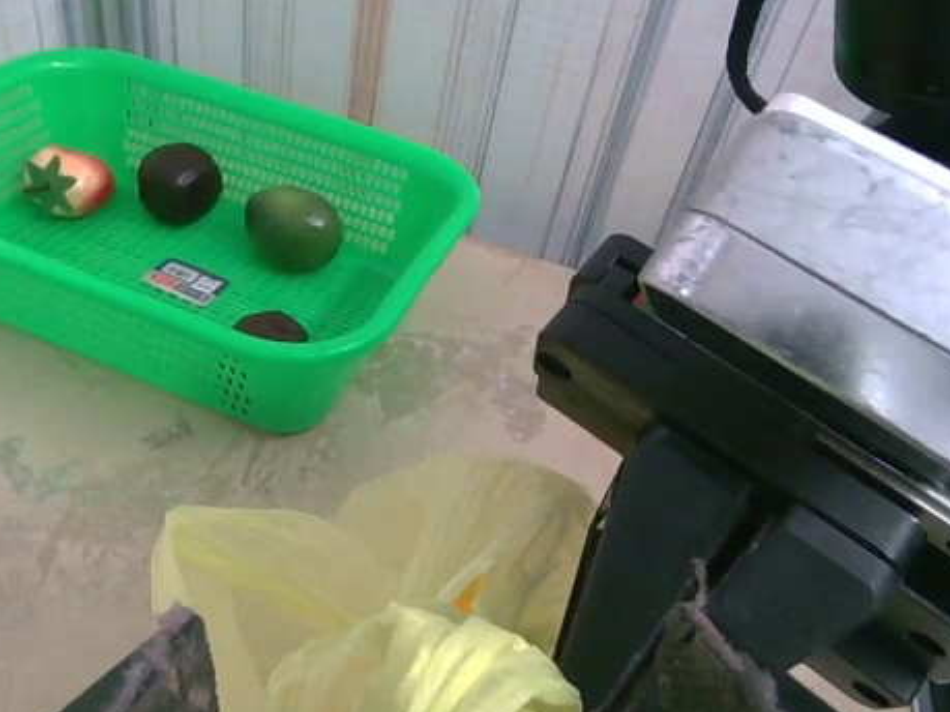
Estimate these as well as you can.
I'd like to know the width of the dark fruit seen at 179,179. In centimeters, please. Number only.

6.1

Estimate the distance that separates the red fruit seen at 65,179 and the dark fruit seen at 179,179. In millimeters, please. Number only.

82

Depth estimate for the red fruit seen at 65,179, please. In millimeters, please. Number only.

590

